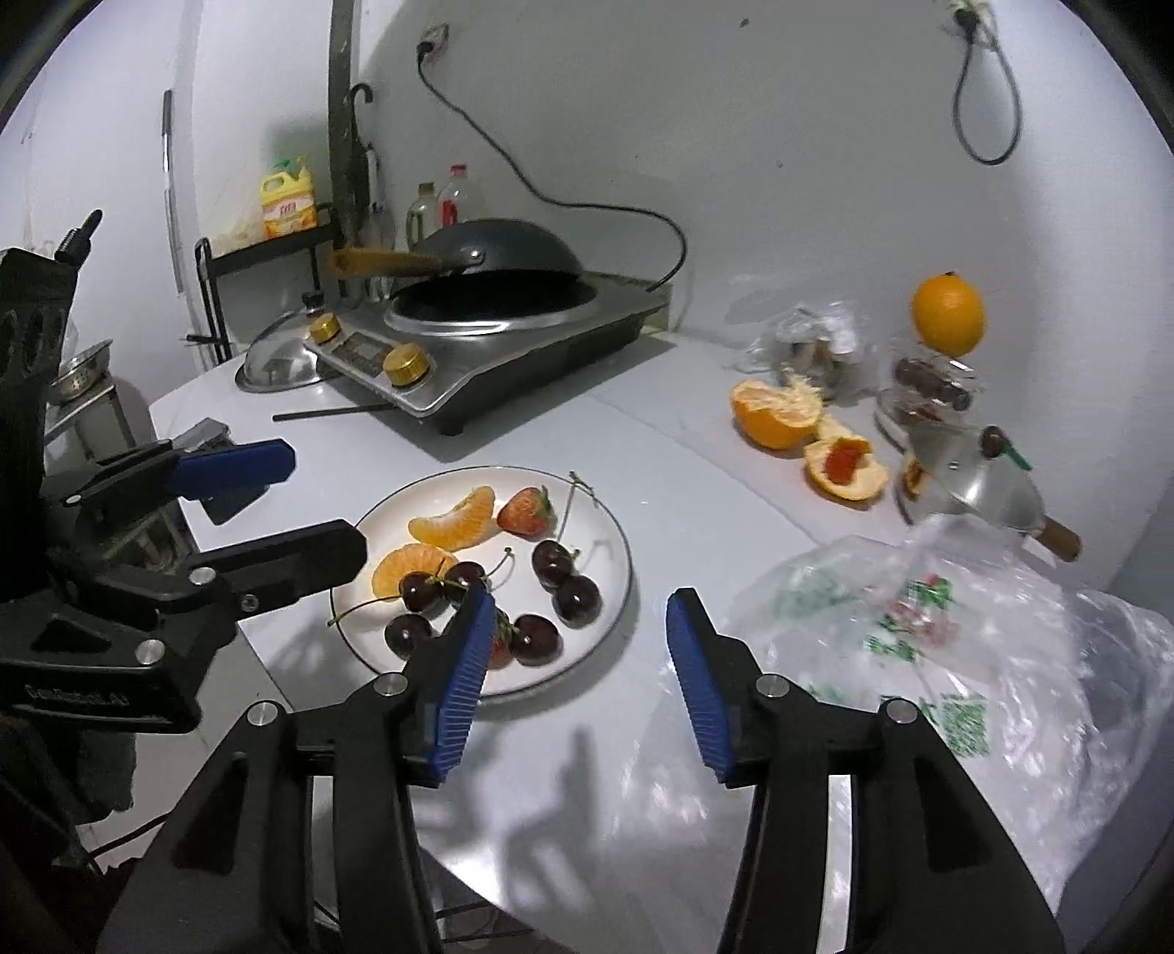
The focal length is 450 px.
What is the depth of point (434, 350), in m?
0.409
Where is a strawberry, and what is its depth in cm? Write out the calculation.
Position in the image: (527, 514)
Opposite edges: (500, 511), (553, 511)
Span in the image = 553 - 500 = 53 px
Physical span ≈ 3.6 cm
Distance = focal length * physical span / span in the image = 450 * 3.6 / 53 = 30.6 cm
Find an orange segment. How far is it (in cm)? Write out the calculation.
Position in the image: (467, 525)
Opposite edges: (422, 542), (493, 507)
Span in the image = sqrt((493 - 422)^2 + (542 - 507)^2) = 79 px
Physical span ≈ 5.3 cm
Distance = focal length * physical span / span in the image = 450 * 5.3 / 79 = 30.2 cm
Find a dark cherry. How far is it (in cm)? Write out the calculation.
Position in the image: (536, 643)
Opposite edges: (511, 639), (560, 639)
Span in the image = 560 - 511 = 49 px
Physical span ≈ 2.6 cm
Distance = focal length * physical span / span in the image = 450 * 2.6 / 49 = 23.9 cm
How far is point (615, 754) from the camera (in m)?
0.199
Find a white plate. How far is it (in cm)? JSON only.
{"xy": [593, 531], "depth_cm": 29.7}
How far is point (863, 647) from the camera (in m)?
0.233
